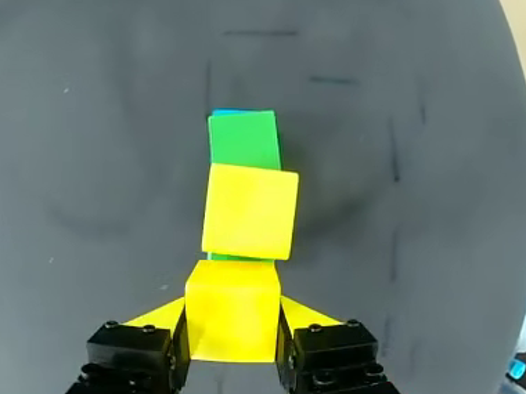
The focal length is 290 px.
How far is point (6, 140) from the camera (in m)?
0.18
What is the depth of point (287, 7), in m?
0.18
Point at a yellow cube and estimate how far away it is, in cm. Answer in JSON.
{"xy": [251, 201], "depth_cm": 9.7}
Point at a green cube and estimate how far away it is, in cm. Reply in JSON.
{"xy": [241, 136], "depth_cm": 12.7}
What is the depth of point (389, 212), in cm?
18.6
